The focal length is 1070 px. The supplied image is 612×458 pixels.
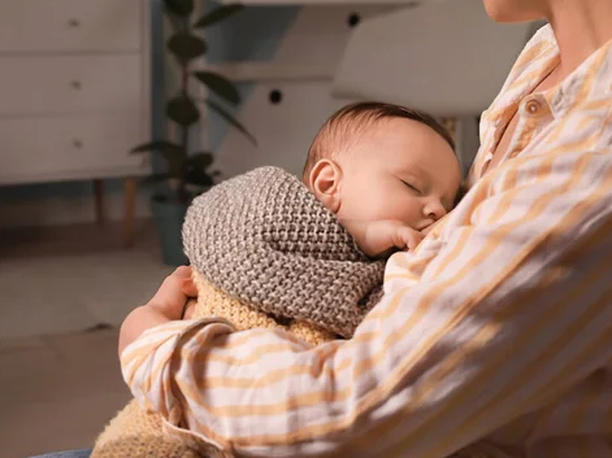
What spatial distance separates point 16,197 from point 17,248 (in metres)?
0.34

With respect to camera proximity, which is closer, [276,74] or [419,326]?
[419,326]

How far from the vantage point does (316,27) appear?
4239mm

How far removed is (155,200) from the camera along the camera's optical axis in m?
3.81

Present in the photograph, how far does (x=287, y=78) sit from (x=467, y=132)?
750 mm

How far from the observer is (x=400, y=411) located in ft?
2.38

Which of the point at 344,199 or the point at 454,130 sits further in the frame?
the point at 454,130

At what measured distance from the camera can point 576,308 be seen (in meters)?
0.71

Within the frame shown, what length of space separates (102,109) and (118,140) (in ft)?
0.43

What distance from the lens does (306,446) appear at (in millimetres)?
753

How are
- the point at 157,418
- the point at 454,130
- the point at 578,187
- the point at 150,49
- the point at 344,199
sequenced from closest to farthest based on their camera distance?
the point at 578,187, the point at 157,418, the point at 344,199, the point at 454,130, the point at 150,49

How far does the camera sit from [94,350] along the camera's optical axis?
299 cm

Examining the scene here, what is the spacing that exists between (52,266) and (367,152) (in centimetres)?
276

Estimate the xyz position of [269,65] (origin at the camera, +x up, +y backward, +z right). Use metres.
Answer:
(0.64, -4.18, -0.14)

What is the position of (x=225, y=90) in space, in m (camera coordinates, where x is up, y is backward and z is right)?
(0.48, -3.66, -0.28)

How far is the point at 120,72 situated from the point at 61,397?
1406 millimetres

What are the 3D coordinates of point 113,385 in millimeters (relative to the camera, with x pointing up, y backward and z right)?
(-411, -2799, -503)

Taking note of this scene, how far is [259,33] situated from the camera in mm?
4202

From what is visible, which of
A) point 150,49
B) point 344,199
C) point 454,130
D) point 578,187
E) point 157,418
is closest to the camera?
point 578,187

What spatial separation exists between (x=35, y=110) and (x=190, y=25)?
73cm

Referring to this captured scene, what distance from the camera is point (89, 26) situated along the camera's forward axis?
3.66m

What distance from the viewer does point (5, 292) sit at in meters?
3.42

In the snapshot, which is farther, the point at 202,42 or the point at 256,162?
the point at 256,162
